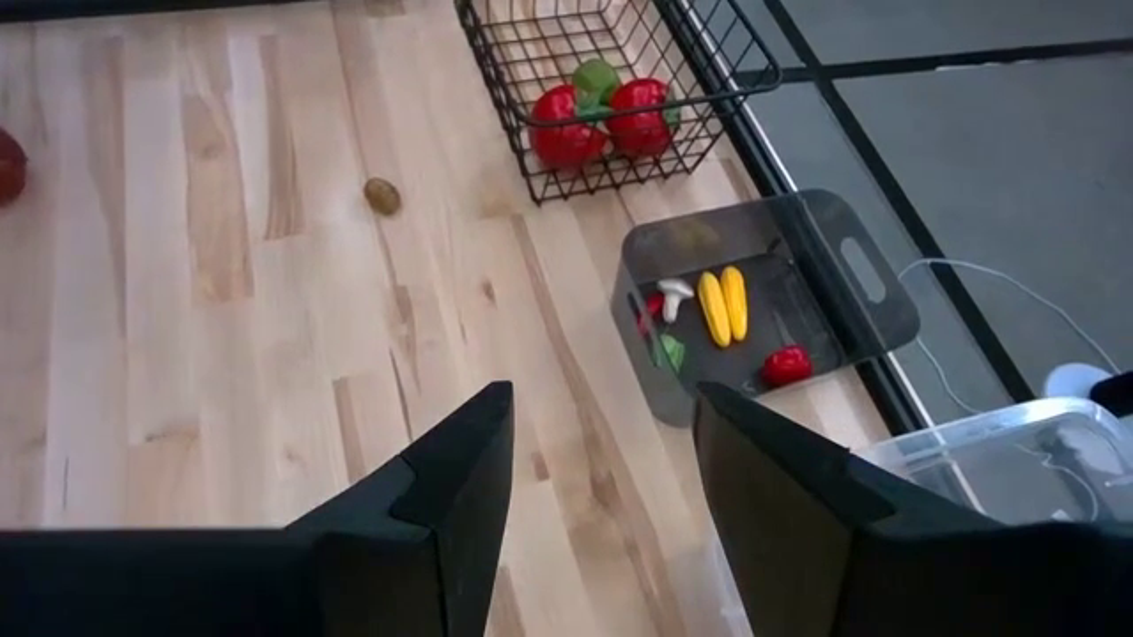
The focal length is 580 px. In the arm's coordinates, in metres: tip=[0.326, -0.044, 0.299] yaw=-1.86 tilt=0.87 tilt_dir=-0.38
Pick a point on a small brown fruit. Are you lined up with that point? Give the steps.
Small brown fruit: at (383, 197)
Spot straight below the gripper: (530, 568)
Gap right in the picture ≈ -0.131 m
Gap up in the picture ≈ 0.275 m
Picture right, in the arm's axes = (cos(yaw), sin(yaw)) = (cos(-1.86), sin(-1.86)) = (-0.285, -0.958)
Picture up, in the arm's axes = (-sin(yaw), cos(yaw)) = (0.958, -0.285)
Move = gap right × picture right + gap up × picture up = -0.131 × (-0.285, -0.958) + 0.275 × (0.958, -0.285) = (0.301, 0.047) m
New position = tip + move = (0.326, -0.044) + (0.301, 0.047) = (0.627, 0.003) m
Distance to move = √(0.301² + 0.047²) = 0.305 m
Lined up (within 0.02 m)? 0.305 ≥ 0.02, so no
